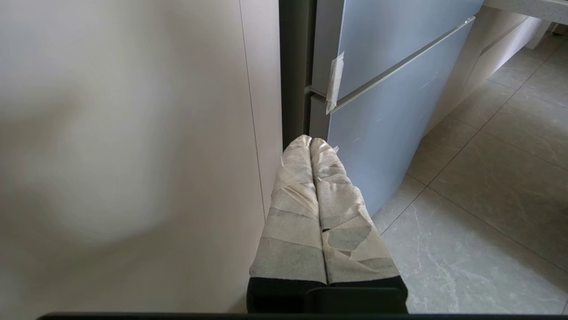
| the point at 431,218 or the point at 540,154 in front | The point at 431,218. |
| camera-to-point at 519,225 distance | 120.9 centimetres. |
| estimated depth of the point at 388,22 | 46.2 centimetres. |
| estimated 3D distance, the point at 540,154 to the point at 293,70 | 163.8 centimetres. |
| nearer to lens (the point at 38,64 / the point at 183,255) | The point at 38,64. |
| the point at 388,22 → the point at 183,255 length | 55.9 centimetres. |
| the point at 293,70 z distance from camera | 50.3 centimetres. |
